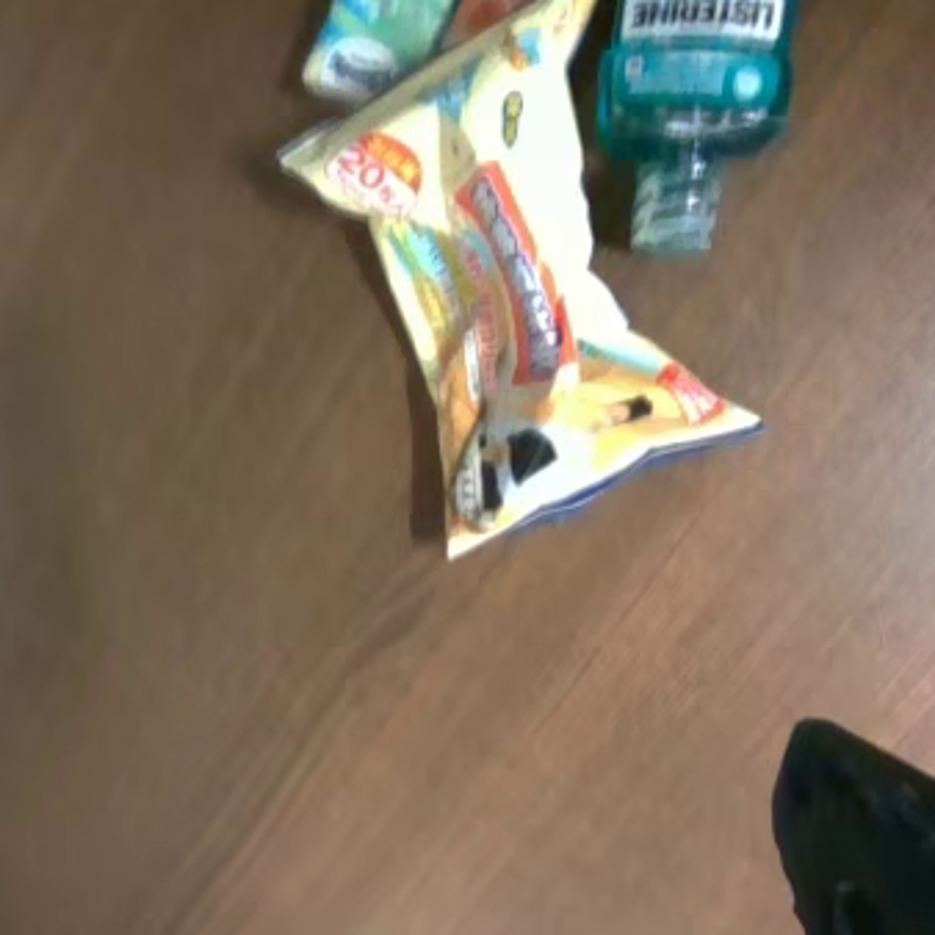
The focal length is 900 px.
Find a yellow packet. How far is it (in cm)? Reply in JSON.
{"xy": [571, 405], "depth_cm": 31.6}
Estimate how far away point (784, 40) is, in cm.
33.9
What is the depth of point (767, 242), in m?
0.372
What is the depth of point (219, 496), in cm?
45.0
